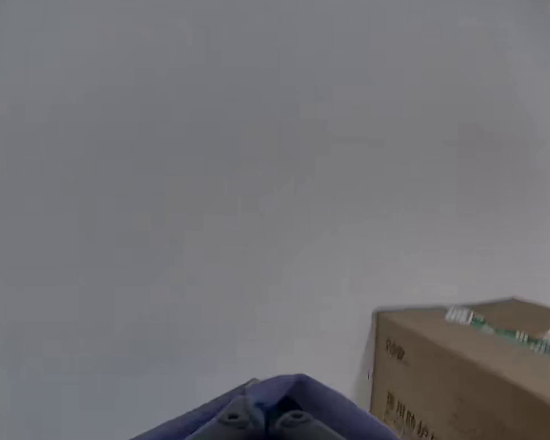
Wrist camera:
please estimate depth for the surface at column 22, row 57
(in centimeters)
About 65.7cm
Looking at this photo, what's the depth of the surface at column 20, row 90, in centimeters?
About 65.3cm
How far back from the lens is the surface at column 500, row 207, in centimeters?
About 86.7cm
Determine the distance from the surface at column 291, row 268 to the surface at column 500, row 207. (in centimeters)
About 71.2cm
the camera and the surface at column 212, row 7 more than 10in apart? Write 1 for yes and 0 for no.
1
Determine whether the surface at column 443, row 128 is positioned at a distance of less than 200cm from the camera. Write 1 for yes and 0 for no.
1
